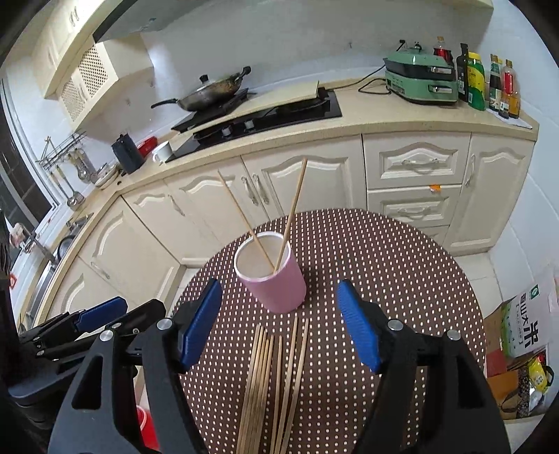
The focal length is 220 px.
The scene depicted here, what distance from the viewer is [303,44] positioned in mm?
762

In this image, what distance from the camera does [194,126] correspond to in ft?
2.53

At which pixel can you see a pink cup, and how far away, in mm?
[275,290], 271 mm

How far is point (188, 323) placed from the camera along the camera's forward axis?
2.95 inches

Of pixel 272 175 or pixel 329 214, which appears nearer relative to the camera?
pixel 329 214

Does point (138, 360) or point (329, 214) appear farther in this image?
point (329, 214)

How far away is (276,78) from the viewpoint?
923 millimetres

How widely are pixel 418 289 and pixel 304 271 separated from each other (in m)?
0.20

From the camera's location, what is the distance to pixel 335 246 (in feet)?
1.26

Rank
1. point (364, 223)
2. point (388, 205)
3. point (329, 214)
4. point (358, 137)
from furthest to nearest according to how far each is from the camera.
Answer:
point (388, 205), point (358, 137), point (329, 214), point (364, 223)

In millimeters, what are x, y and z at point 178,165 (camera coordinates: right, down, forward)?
(-391, -241, 749)

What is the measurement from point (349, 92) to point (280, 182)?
553mm

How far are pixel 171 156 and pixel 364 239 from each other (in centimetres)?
87.0

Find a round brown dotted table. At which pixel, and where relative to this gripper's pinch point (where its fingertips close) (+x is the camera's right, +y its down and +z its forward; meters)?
[384,265], offset (0.175, 0.026, 0.196)

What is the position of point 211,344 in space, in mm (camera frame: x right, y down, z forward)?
(-114, 197, 315)

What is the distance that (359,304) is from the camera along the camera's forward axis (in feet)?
0.29

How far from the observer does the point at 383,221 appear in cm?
38.6

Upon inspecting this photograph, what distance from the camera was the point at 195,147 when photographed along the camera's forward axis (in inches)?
31.74

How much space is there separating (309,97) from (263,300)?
631mm
